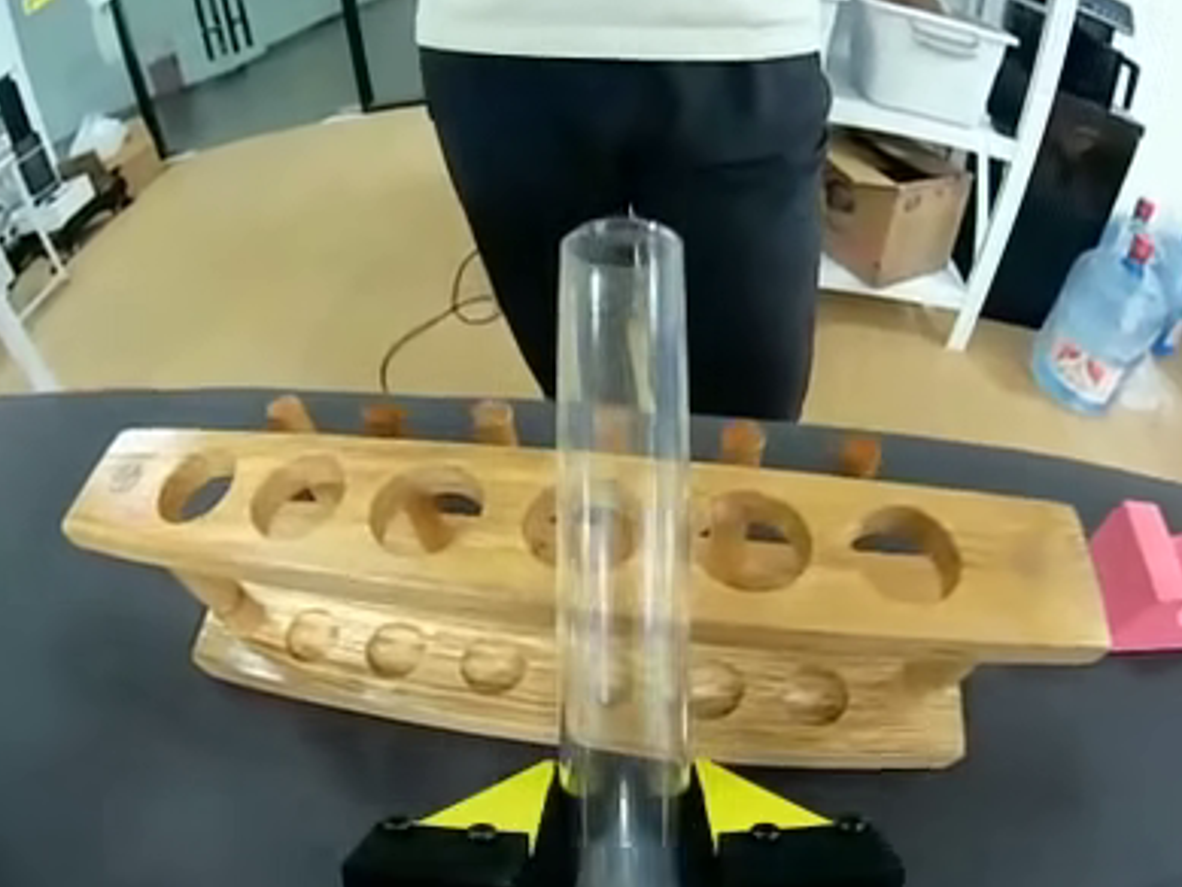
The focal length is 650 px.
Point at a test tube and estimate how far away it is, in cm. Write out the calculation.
Pixel: (621, 274)
Edge pixels: (560, 713), (688, 713)
Apparent size = 688 − 560 = 128 px
Actual size ≈ 2.0 cm
Depth = focal length × actual size / apparent size = 650 × 2.0 / 128 = 10.2 cm
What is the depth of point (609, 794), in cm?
9.4
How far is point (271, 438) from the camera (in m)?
0.127
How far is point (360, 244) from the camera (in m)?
1.716
